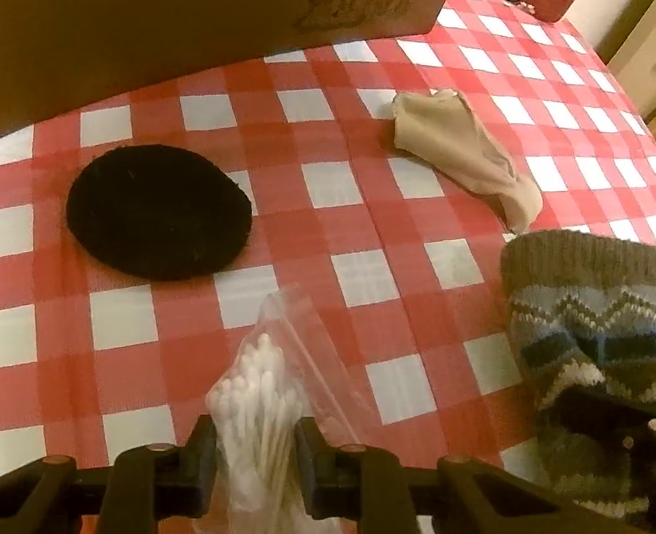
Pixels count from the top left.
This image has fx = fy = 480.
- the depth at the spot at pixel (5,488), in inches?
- 2.7 in
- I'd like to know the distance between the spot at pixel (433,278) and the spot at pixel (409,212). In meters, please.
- 0.039 m
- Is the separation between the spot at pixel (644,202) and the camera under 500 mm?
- yes
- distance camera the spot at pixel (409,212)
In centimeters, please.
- 25.1 cm
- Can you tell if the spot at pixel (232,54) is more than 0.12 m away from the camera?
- yes
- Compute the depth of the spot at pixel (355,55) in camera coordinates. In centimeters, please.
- 30.1 cm
